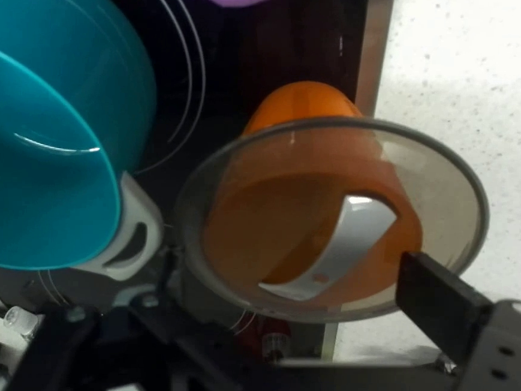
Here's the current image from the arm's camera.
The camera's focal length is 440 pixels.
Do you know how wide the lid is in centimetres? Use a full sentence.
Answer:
Width-wise, the lid comes in at 10.6 centimeters.
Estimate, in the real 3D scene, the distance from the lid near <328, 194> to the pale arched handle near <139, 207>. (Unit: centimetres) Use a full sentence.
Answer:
The real-world distance between the lid near <328, 194> and the pale arched handle near <139, 207> is approximately 6.8 centimeters.
